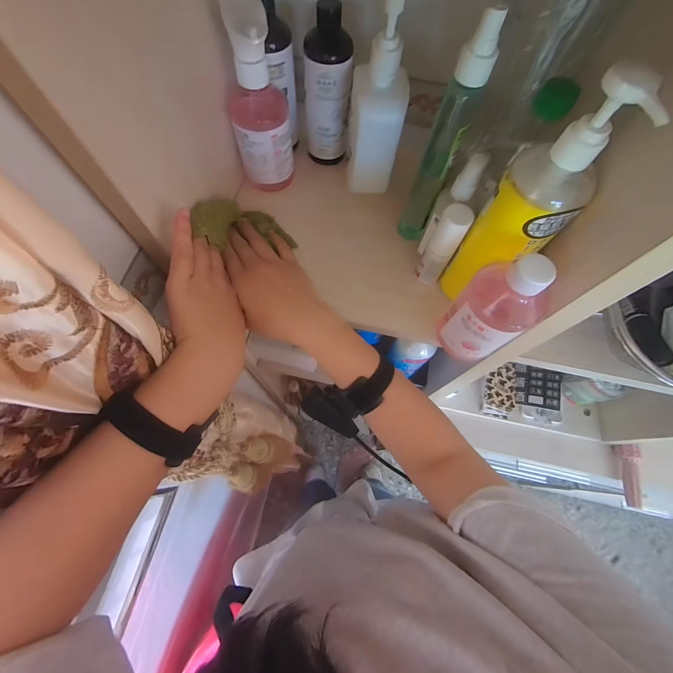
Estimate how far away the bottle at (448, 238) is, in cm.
34.2
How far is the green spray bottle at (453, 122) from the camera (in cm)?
31.8
